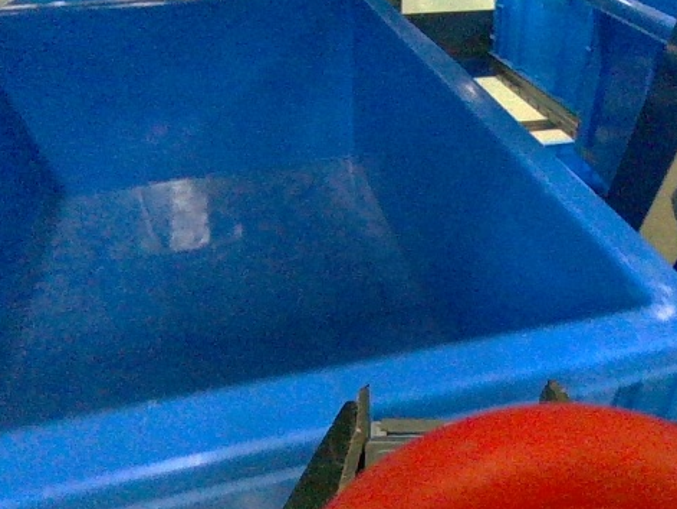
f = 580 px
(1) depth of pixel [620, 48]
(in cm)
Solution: 52.1 centimeters
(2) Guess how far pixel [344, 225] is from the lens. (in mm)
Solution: 528 millimeters
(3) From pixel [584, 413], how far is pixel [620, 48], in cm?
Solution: 55.0 centimeters
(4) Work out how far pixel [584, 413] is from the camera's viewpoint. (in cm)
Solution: 6.5 centimeters
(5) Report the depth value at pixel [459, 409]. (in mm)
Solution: 155 millimeters
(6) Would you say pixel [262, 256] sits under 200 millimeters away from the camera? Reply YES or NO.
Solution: NO
